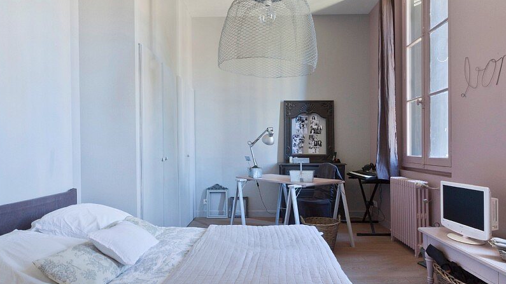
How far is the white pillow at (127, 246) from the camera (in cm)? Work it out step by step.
Edge pixels: (90, 232), (136, 261)
Real size ≈ 28.2 cm
Apparent size = √((136 − 90)² + (261 − 232)²) = 54 px
Focal length ≈ 360 px
Depth = focal length × real size / apparent size = 360 × 28.2 / 54 = 188.0 cm
